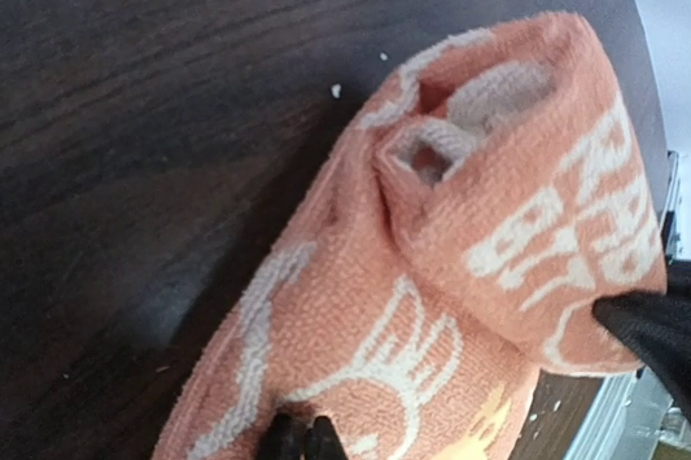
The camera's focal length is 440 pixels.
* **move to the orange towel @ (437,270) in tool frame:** 0.028 metres right, 0.038 metres up, 0.013 metres forward
